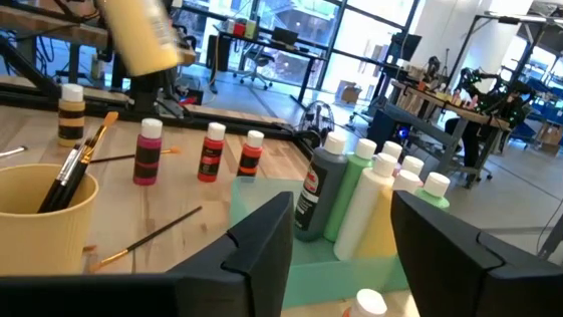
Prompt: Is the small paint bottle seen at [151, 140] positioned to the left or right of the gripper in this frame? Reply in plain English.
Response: To reach the small paint bottle seen at [151, 140], the hand has to go left.

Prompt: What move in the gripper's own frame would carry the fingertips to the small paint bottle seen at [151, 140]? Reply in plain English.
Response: In the gripper's frame, the offset from the fingertips to the small paint bottle seen at [151, 140] is 25.6 cm left, 9.6 cm down and 35.0 cm forward.

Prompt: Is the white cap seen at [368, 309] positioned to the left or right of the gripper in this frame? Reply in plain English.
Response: To reach the white cap seen at [368, 309], the hand has to go right.

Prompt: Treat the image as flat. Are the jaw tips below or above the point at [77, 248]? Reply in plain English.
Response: In the image, the jaw tips are above the point at [77, 248].

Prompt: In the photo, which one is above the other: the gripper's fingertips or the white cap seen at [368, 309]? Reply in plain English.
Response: The gripper's fingertips appear above the white cap seen at [368, 309] in the photo.

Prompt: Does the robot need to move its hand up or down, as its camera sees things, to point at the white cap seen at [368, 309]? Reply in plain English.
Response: For the fingers to point right at the white cap seen at [368, 309], the wrist-cam view says move down.

